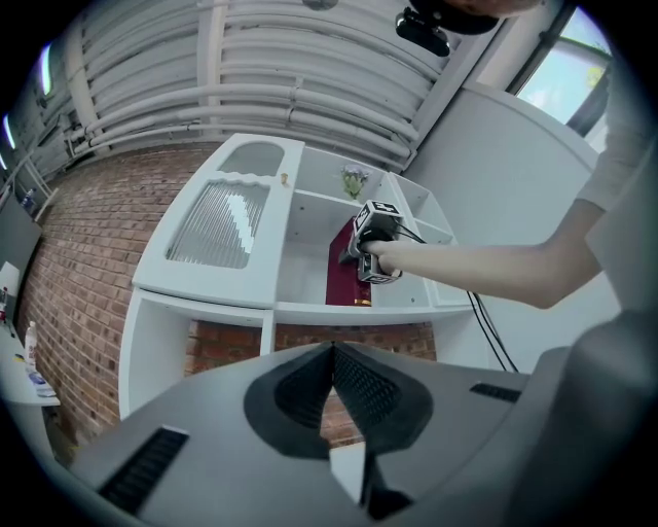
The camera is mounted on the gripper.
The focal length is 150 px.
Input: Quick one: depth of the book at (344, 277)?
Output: The depth is 40.8 cm.
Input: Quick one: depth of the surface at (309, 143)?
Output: The depth is 107.2 cm.
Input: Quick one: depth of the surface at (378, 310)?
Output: The depth is 32.1 cm.
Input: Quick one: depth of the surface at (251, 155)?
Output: The depth is 42.2 cm.
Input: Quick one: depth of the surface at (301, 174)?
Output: The depth is 64.1 cm.
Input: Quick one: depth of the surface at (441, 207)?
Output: The depth is 98.1 cm.
